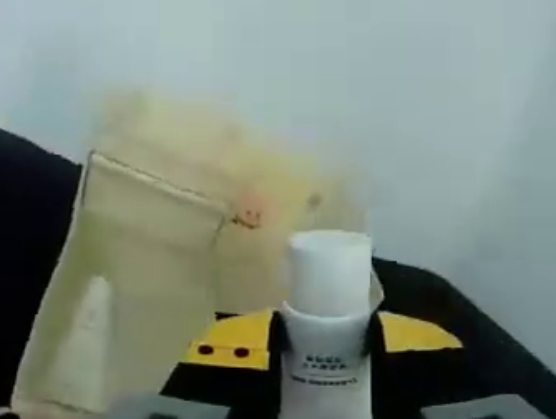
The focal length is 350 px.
The white cylindrical cosmetic bottle seen at column 327, row 346 has a depth from the camera of 0.11 m.
The distance from the camera to the pale wooden open drawer seen at column 126, row 288 is 0.30 m.
The estimated depth of the spot at column 317, row 241 from the camera is 0.12 m.
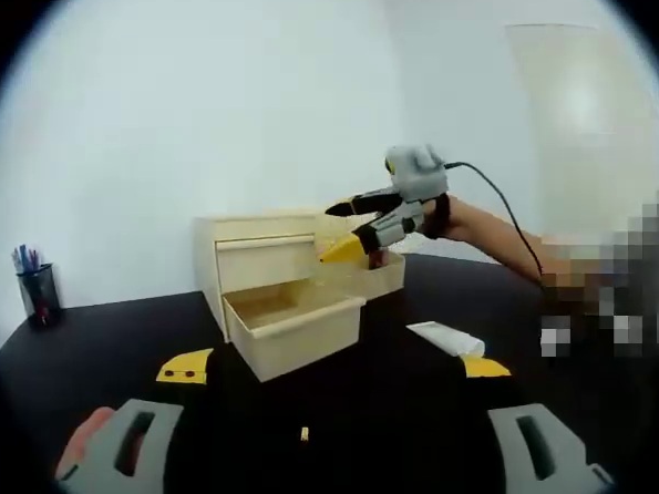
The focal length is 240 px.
The worktop seen at column 422, row 417 has a depth from the camera of 0.13 m.
The distance from the camera to the spot at column 522, row 202 is 0.53 m.
The estimated depth of the spot at column 141, row 268 from the camera is 0.34 m.
